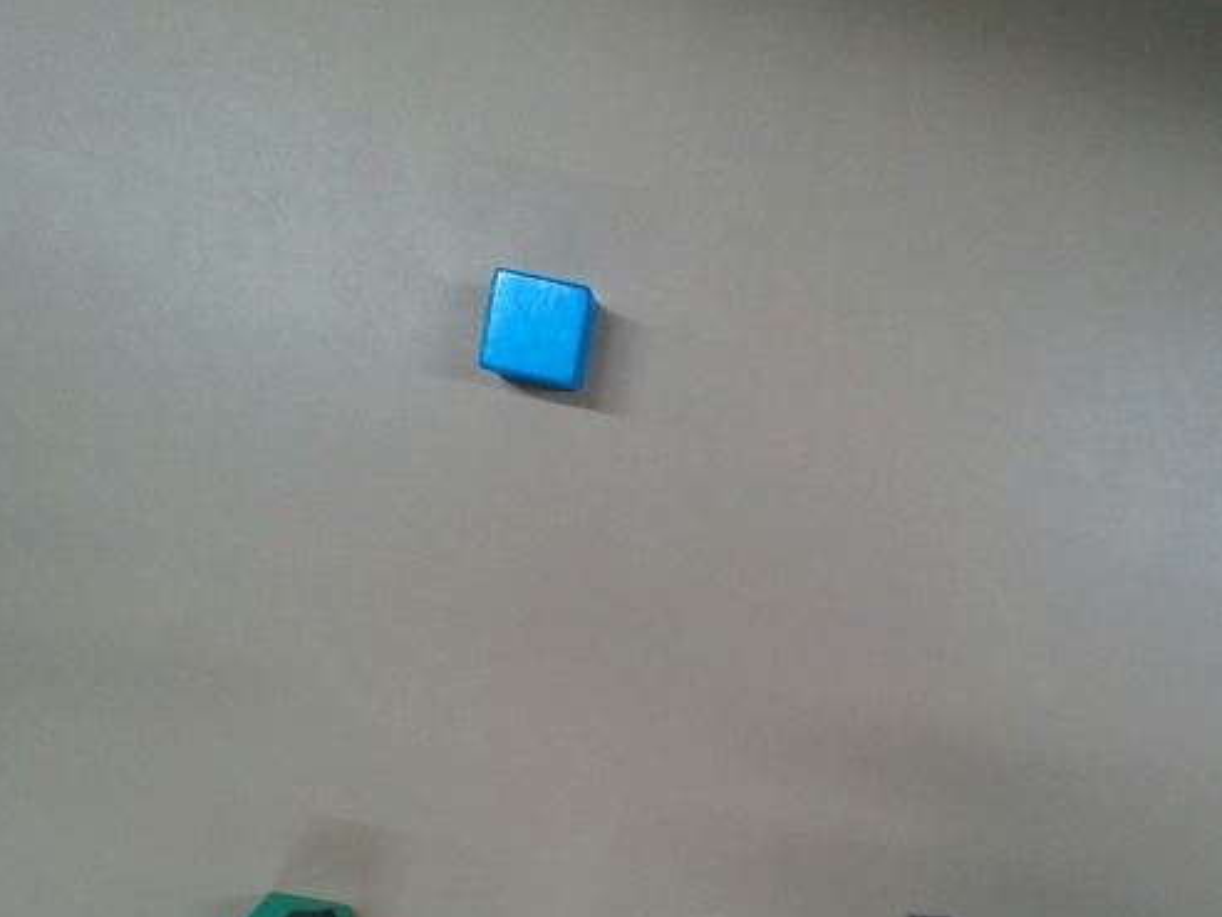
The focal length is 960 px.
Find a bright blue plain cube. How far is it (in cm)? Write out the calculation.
Position in the image: (536, 315)
Endpoints: (486, 319), (588, 339)
Apparent size = √((588 - 486)² + (339 - 319)²) = 104 px
Actual size ≈ 5.2 cm
Distance = focal length · actual size / apparent size = 960 · 5.2 / 104 = 48.0 cm
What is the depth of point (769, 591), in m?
0.551
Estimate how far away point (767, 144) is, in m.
0.516
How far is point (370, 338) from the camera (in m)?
0.526
